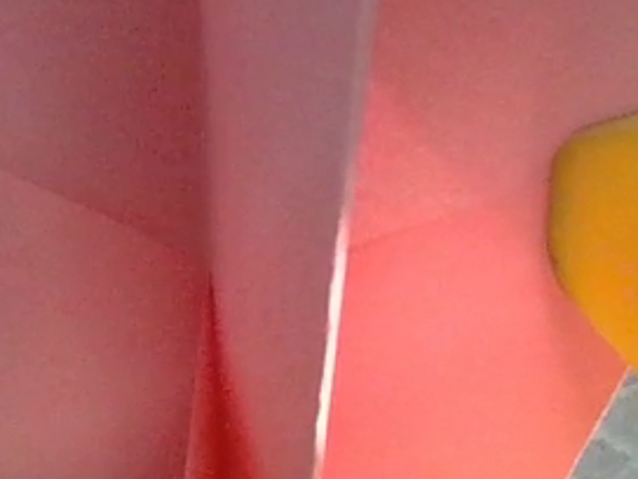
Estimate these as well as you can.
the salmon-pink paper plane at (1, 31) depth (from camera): 3.8 inches.
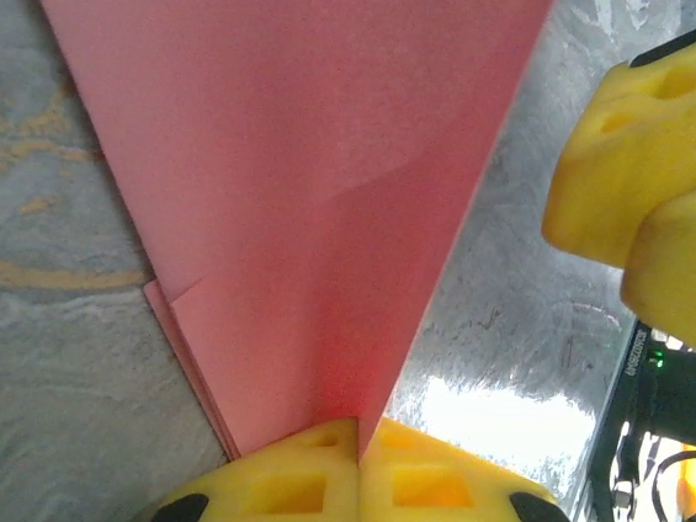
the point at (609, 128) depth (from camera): 3.1 inches.
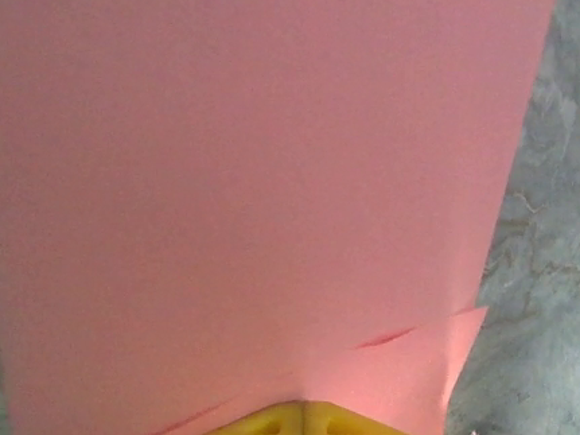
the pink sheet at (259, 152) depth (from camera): 2.7 inches.
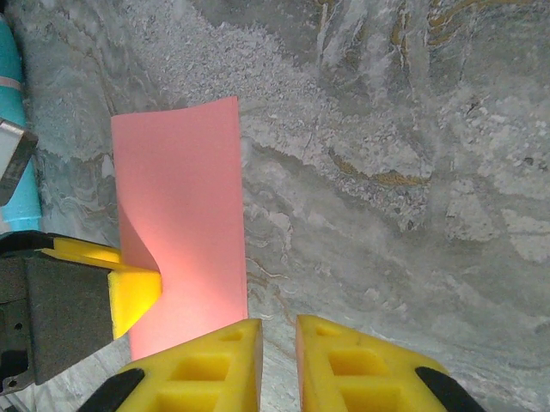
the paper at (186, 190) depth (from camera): 7.6 inches.
